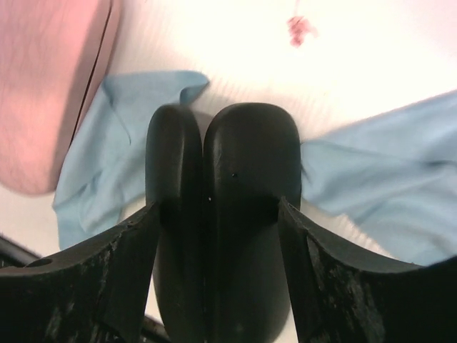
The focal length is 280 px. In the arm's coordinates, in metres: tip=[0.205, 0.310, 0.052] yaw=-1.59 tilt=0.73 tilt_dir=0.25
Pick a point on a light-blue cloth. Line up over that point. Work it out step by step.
Light-blue cloth: pixel (383, 171)
Where the gripper would land: (219, 210)
Error right in the image ≈ 0.089 m
Error up in the image ≈ 0.018 m
Image right, in the arm's axes = (cos(yaw), sin(yaw)) = (cos(-1.59), sin(-1.59)) = (-0.019, -1.000)
Image up, in the arm's axes = (-sin(yaw), cos(yaw)) = (1.000, -0.019)
Move = error right × image right + error up × image up = 0.089 × (-0.019, -1.000) + 0.018 × (1.000, -0.019) = (0.016, -0.089) m
New position = tip + move = (0.205, 0.310) + (0.016, -0.089) = (0.221, 0.221) m
Distance to move = √(0.016² + (-0.089)²) = 0.090 m
Already lined up (within 0.02 m)? 0.090 ≥ 0.02, so no
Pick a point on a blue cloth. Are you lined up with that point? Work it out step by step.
Blue cloth: pixel (102, 175)
Where the gripper would land: (219, 210)
Error right in the image ≈ -0.095 m
Error up in the image ≈ 0.011 m
Image right, in the arm's axes = (cos(yaw), sin(yaw)) = (cos(-1.59), sin(-1.59)) = (-0.019, -1.000)
Image up, in the arm's axes = (-sin(yaw), cos(yaw)) = (1.000, -0.019)
Move = error right × image right + error up × image up = -0.095 × (-0.019, -1.000) + 0.011 × (1.000, -0.019) = (0.013, 0.095) m
New position = tip + move = (0.205, 0.310) + (0.013, 0.095) = (0.218, 0.405) m
Distance to move = √(0.013² + 0.095²) = 0.096 m
Lined up (within 0.02 m)? 0.096 ≥ 0.02, so no
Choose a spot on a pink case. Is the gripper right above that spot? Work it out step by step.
Pink case: pixel (56, 42)
Where the gripper would land: (219, 210)
Error right in the image ≈ -0.092 m
Error up in the image ≈ 0.092 m
Image right, in the arm's axes = (cos(yaw), sin(yaw)) = (cos(-1.59), sin(-1.59)) = (-0.019, -1.000)
Image up, in the arm's axes = (-sin(yaw), cos(yaw)) = (1.000, -0.019)
Move = error right × image right + error up × image up = -0.092 × (-0.019, -1.000) + 0.092 × (1.000, -0.019) = (0.094, 0.090) m
New position = tip + move = (0.205, 0.310) + (0.094, 0.090) = (0.299, 0.400) m
Distance to move = √(0.094² + 0.090²) = 0.130 m
Lined up (within 0.02 m)? 0.130 ≥ 0.02, so no
